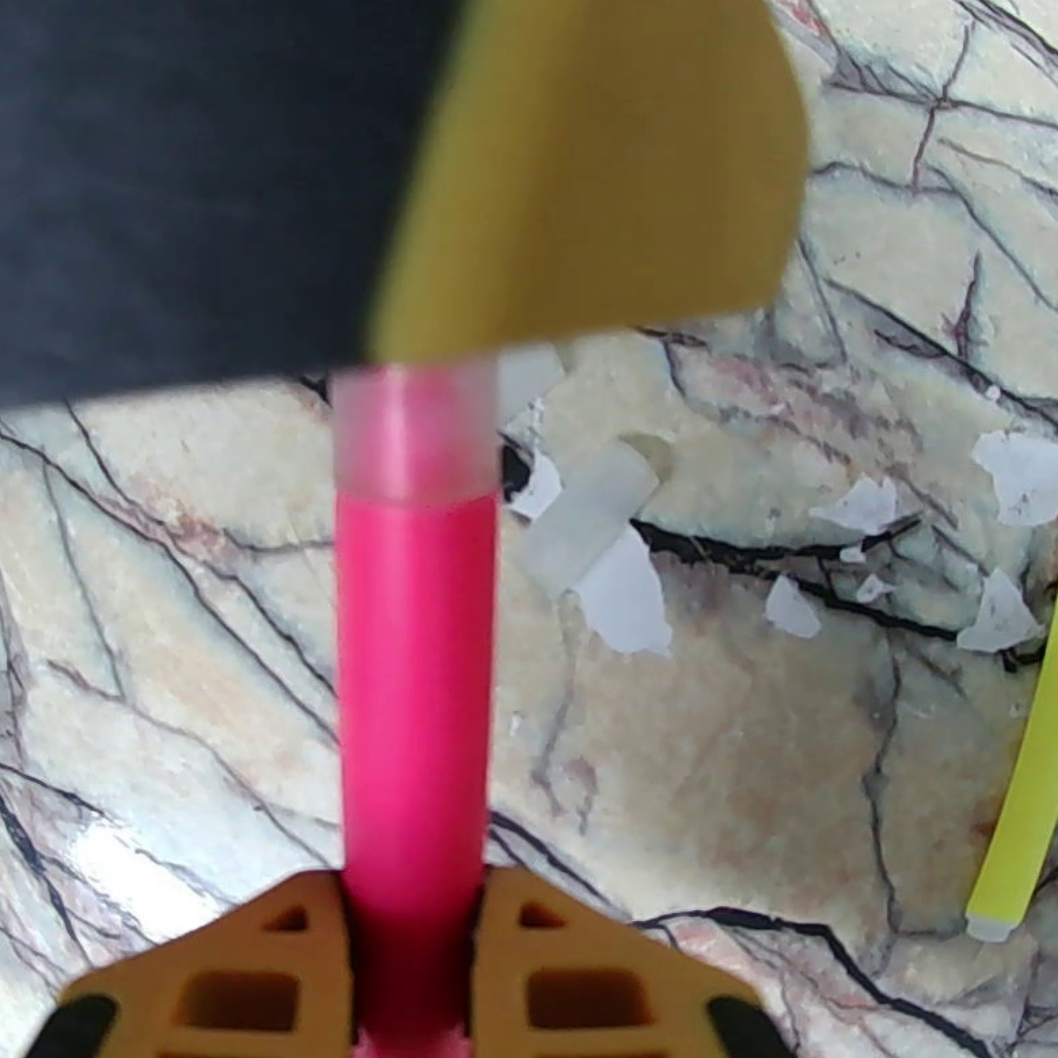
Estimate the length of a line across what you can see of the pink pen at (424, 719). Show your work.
Physical span ≈ 1.3 cm
Opposite edges: (341, 721), (489, 719)
Apparent span = √((489 − 341)² + (721 − 719)²) = 148 px
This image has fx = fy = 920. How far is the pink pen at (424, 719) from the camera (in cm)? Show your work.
Distance from the camera = focal length × physical span / apparent span = 920 × 1.3 / 148 = 8.1 cm
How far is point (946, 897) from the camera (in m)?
0.158
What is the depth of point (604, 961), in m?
0.066
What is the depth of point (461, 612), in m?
0.076
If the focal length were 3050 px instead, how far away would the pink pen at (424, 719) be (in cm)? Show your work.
Distance from the camera = focal length × physical span / apparent span = 3050 × 1.3 / 148 = 26.8 cm
